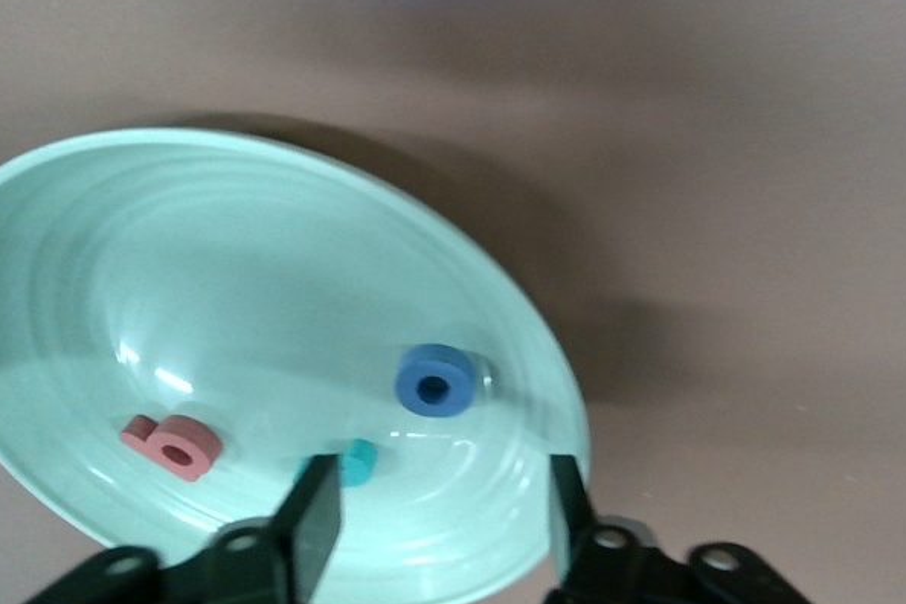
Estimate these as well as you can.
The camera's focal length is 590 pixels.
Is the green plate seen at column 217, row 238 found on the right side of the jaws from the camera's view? nope
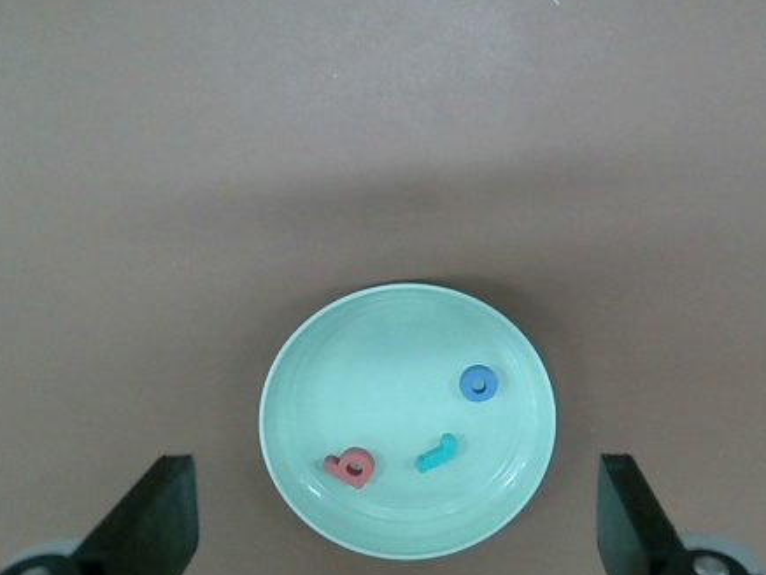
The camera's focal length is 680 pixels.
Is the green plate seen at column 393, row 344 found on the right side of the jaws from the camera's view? nope
